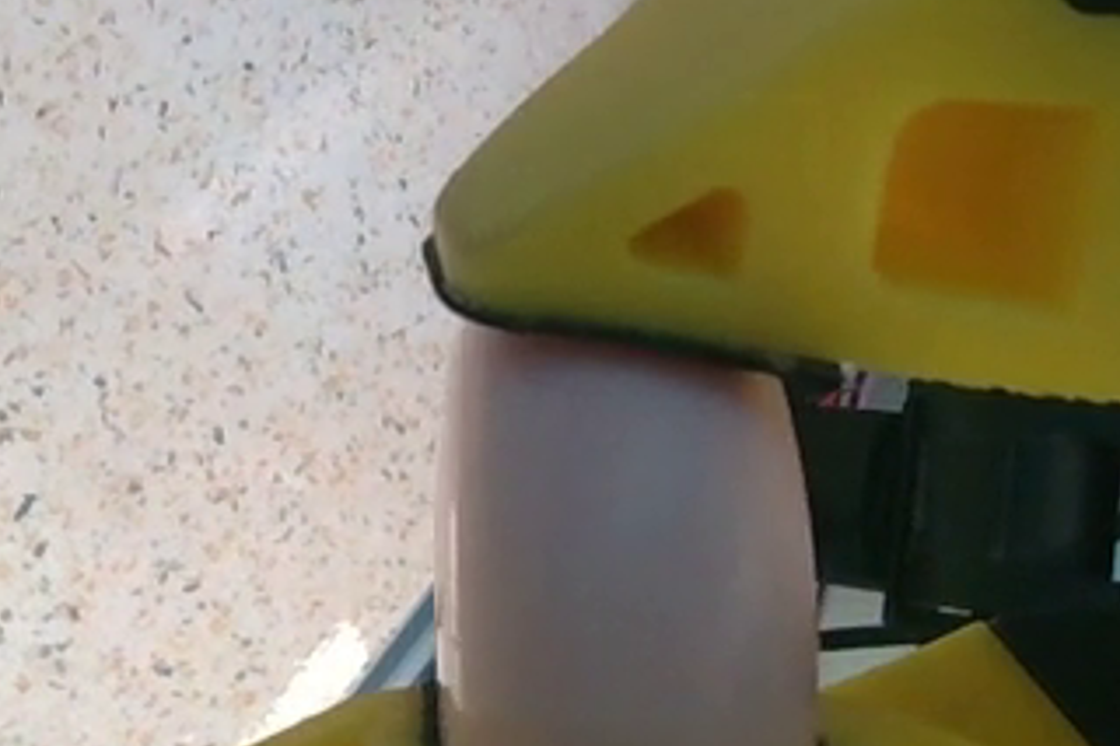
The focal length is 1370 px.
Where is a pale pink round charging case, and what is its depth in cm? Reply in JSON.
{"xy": [621, 660], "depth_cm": 6.8}
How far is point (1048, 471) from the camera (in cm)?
40.8
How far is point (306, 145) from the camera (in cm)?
31.1
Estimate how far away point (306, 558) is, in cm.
31.6
